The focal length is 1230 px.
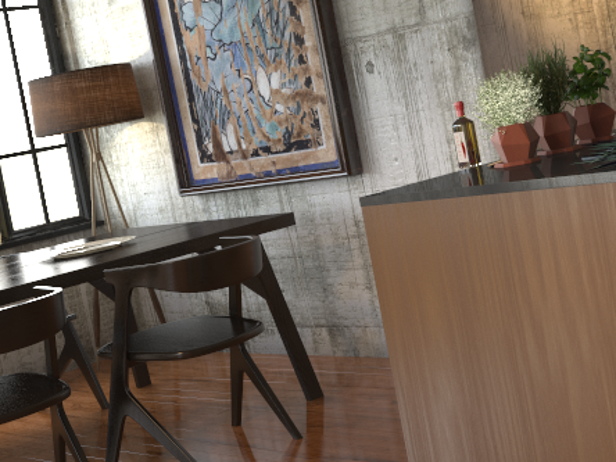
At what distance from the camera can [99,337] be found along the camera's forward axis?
8565mm

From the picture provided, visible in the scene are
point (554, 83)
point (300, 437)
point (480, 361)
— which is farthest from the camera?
point (300, 437)

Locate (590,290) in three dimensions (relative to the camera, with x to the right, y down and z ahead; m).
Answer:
(0.68, 0.14, 2.98)

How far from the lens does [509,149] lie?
356 centimetres

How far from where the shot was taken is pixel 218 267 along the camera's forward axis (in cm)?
547

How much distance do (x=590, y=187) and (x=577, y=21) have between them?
4259 mm

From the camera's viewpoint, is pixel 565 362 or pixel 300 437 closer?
pixel 565 362

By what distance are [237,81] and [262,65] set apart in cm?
26

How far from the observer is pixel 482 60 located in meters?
6.35

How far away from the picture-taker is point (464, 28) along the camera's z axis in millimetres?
6389

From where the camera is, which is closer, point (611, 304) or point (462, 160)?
point (611, 304)

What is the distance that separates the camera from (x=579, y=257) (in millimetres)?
2980

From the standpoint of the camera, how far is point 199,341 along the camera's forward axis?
5.65m

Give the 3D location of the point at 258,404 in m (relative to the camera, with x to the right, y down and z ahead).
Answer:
(-0.27, 0.94, 6.73)

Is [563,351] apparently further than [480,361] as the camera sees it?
No

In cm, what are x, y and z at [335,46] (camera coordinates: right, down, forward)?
(15, -106, 701)

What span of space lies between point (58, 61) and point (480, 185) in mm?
6370

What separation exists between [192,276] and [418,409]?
211 cm

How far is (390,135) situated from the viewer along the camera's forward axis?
6.92 m

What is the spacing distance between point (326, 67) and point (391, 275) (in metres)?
3.71

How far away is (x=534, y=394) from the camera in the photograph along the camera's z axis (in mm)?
3165

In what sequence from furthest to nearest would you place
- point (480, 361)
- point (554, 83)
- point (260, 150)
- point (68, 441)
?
point (260, 150), point (68, 441), point (554, 83), point (480, 361)

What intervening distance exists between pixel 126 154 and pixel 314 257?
76.3 inches
